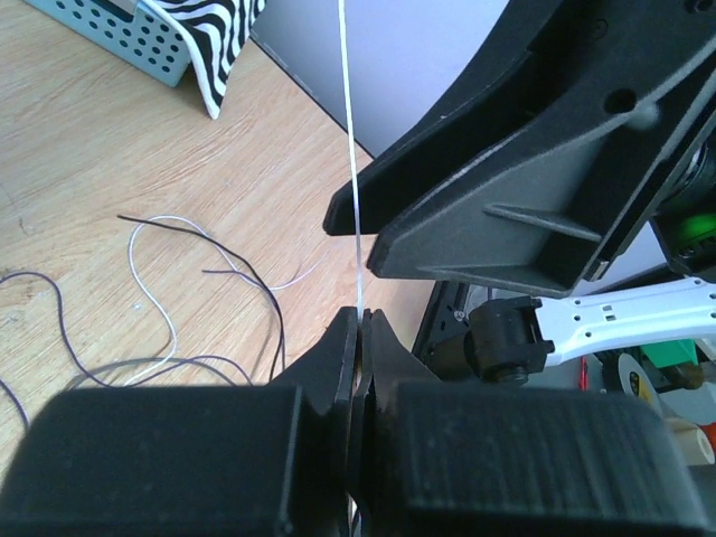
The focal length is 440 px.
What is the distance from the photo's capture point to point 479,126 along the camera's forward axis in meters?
0.144

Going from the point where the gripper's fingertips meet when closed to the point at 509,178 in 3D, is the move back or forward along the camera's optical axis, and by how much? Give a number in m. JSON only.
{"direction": "back", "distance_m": 0.030}

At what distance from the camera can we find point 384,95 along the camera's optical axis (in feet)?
2.197

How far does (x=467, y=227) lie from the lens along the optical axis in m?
0.125

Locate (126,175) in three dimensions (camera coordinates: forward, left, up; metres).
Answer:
(0.409, 0.218, 0.089)

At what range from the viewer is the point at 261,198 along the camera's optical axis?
0.497m

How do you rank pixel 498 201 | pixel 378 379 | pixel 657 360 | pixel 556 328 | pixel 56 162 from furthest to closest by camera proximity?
pixel 657 360 → pixel 556 328 → pixel 56 162 → pixel 498 201 → pixel 378 379

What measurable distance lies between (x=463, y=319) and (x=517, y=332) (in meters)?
0.175

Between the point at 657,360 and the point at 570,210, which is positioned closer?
the point at 570,210

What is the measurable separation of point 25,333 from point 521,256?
338 millimetres

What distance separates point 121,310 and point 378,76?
492mm

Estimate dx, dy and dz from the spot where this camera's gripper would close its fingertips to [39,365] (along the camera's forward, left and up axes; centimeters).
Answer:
(15.7, 21.9, -5.0)

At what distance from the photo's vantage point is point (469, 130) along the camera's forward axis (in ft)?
0.470

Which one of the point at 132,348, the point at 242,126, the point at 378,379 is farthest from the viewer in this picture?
the point at 242,126

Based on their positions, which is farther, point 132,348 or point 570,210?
point 132,348

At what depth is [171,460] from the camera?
0.031 metres

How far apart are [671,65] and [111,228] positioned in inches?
15.77

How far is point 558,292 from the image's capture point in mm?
150

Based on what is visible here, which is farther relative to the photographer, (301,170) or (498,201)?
(301,170)

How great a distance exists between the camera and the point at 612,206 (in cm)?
13.3

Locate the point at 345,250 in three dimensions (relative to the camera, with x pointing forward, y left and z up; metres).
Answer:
(0.544, 0.016, 0.024)

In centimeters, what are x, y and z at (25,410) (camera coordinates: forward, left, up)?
(29.2, 22.4, -9.5)

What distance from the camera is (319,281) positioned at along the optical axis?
0.498 m

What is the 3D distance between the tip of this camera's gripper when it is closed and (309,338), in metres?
0.316

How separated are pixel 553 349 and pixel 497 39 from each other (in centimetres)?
35.0

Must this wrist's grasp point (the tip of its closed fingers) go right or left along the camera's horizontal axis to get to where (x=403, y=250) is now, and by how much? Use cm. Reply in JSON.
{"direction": "right", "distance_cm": 1.8}

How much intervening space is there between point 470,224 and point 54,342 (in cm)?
32.7
